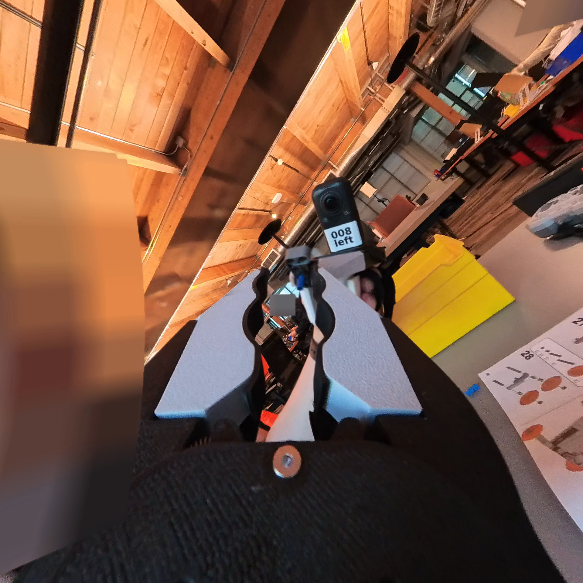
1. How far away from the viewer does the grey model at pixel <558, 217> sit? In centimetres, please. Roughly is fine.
about 33 centimetres
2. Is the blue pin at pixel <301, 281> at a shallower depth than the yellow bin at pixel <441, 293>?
yes
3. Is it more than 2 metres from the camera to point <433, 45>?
yes
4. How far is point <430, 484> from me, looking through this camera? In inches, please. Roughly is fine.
about 2 inches
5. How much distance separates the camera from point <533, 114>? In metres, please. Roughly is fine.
about 2.28 metres
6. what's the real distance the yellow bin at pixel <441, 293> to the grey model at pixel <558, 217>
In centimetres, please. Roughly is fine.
about 18 centimetres
